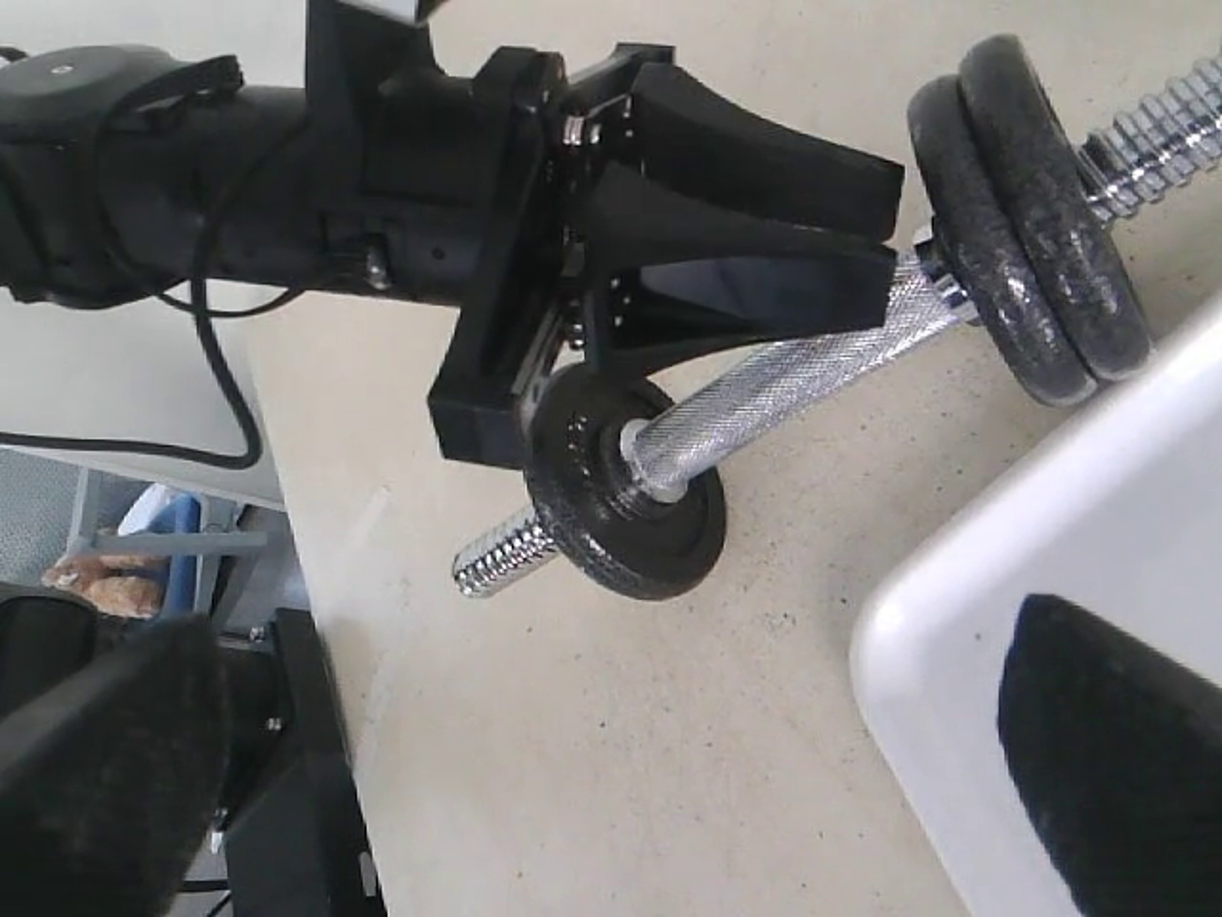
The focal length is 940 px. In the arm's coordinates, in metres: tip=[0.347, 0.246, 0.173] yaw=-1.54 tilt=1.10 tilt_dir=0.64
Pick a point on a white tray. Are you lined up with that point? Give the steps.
White tray: at (1104, 524)
Spot straight below the gripper: (1163, 790)
Offset right in the picture ≈ 0.002 m
Offset up in the picture ≈ 0.068 m
Picture right, in the arm's axes = (cos(yaw), sin(yaw)) = (cos(-1.54), sin(-1.54)) = (0.031, -1.000)
Picture up, in the arm's axes = (-sin(yaw), cos(yaw)) = (1.000, 0.031)
Move = offset right × picture right + offset up × picture up = 0.002 × (0.031, -1.000) + 0.068 × (1.000, 0.031) = (0.068, 0.000) m
Goal = tip + move = (0.347, 0.246) + (0.068, 0.000) = (0.415, 0.246) m
Distance to move = √(0.068² + 0.000²) = 0.068 m
Lined up (within 0.02 m)? 0.068 ≥ 0.02, so no
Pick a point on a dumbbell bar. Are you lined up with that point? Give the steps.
Dumbbell bar: at (1165, 142)
Spot straight below the gripper: (1163, 790)
Offset right in the picture ≈ 0.056 m
Offset up in the picture ≈ 0.121 m
Picture right, in the arm's axes = (cos(yaw), sin(yaw)) = (cos(-1.54), sin(-1.54)) = (0.031, -1.000)
Picture up, in the arm's axes = (-sin(yaw), cos(yaw)) = (1.000, 0.031)
Move = offset right × picture right + offset up × picture up = 0.056 × (0.031, -1.000) + 0.121 × (1.000, 0.031) = (0.123, -0.052) m
Goal = tip + move = (0.347, 0.246) + (0.123, -0.052) = (0.470, 0.194) m
Distance to move = √(0.123² + (-0.052)²) = 0.134 m
Lined up (within 0.02 m)? 0.134 ≥ 0.02, so no
